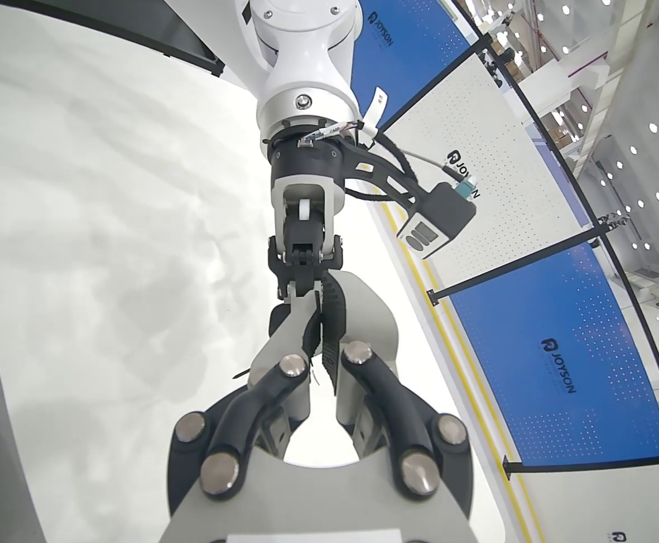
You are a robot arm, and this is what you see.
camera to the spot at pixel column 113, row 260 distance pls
around 23.6 cm

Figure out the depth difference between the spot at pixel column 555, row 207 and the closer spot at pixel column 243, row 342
around 106.1 cm

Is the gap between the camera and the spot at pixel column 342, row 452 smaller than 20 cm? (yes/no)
no

